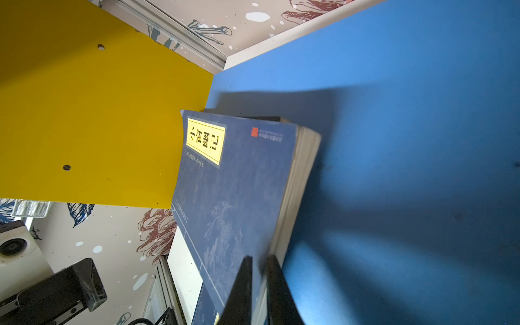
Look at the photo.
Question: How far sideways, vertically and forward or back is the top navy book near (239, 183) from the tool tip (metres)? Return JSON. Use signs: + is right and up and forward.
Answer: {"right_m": -0.012, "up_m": 0.016, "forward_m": 0.046}

